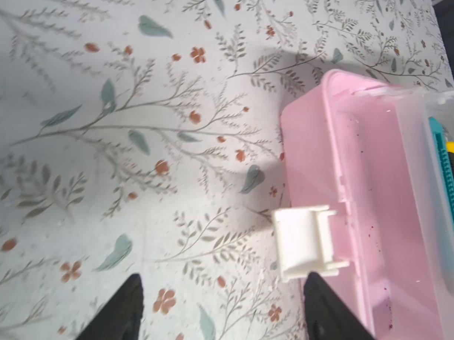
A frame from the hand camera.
In the pointing direction, the distance still to close between the jaws and the white latch at (302, 235) is 8.4 cm.
Seen from the wrist camera, the white latch at (302, 235) is offset from the fingertips by 6.4 cm to the right.
